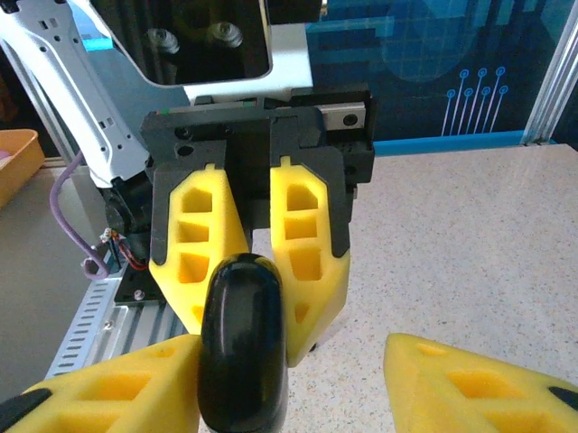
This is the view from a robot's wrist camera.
> Estimate the distance from the camera to the spot at pixel <403, 30>. Report lengths in cm.
65.6 centimeters
> the spot at pixel <428, 173> further from lens than the spot at pixel <392, 327>
Reply YES or NO.
YES
> Tell me how far into the scene the spot at pixel <183, 417> sits, measured from the camera. Report lengths in cm.
7.5 centimeters
> In this photo, does the spot at pixel <156, 149> lie less than 10 centimeters from the point the shot was taken from? Reply YES or NO.
NO
> From where the camera is, is the spot at pixel <490, 218> the more distant one compared to the spot at pixel <206, 371>? Reply YES or NO.
YES
> Give an estimate of the distance between the spot at pixel <428, 173> and the spot at pixel <183, 417>. Report lengths in cm.
67.4 centimeters
> I'd like to know the distance between the spot at pixel <490, 218> and the spot at pixel <403, 30>. Report lengths in cm.
38.2 centimeters
